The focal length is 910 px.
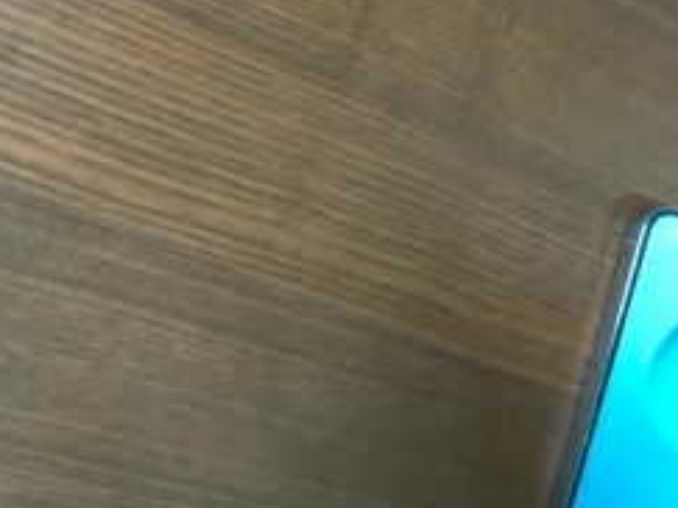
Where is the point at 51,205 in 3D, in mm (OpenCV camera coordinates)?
(-67, -11, 210)

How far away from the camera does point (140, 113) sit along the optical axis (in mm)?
215

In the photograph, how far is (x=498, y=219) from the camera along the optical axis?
0.827 ft

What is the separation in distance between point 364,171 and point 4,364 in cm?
10.1

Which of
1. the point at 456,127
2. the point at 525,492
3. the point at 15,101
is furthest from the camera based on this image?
the point at 525,492

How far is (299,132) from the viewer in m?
0.229

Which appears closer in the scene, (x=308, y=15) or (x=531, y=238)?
(x=308, y=15)

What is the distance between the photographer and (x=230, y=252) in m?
0.226

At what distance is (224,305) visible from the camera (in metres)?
0.227

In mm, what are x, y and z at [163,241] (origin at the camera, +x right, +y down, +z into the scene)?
(-43, -3, 220)

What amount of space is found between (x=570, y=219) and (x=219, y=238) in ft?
0.334

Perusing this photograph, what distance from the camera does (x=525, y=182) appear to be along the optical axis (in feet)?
0.832

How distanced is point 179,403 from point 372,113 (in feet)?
0.291

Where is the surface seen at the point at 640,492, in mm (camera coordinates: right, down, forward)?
(89, 71, 269)

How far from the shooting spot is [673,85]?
268 mm

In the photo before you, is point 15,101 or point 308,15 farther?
point 308,15

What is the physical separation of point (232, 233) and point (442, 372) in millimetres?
71

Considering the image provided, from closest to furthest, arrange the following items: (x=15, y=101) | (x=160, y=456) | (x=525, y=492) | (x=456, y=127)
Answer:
(x=15, y=101), (x=160, y=456), (x=456, y=127), (x=525, y=492)

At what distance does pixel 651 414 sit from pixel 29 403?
0.175 m

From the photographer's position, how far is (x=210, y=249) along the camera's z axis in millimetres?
224

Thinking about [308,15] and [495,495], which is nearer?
[308,15]

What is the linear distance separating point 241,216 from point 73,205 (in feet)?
0.134

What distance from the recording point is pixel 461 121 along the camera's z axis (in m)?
0.245
